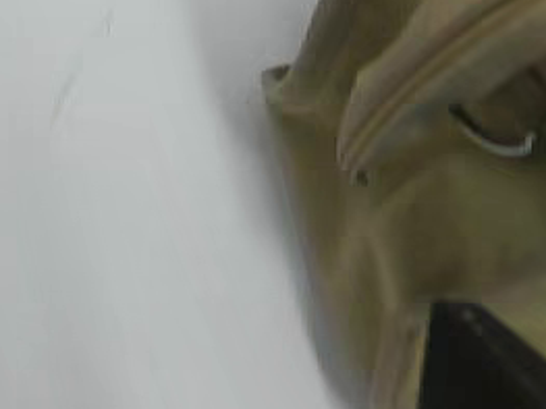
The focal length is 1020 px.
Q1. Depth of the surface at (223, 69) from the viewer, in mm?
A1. Estimated at 400 mm.

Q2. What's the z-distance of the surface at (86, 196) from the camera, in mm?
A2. 370 mm or so.

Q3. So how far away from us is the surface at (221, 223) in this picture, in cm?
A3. That's 37.6 cm.

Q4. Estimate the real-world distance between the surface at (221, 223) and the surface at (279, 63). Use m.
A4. I'd say 0.073 m.

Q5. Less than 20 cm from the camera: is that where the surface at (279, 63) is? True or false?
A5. False.

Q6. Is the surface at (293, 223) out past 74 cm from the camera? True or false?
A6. False.

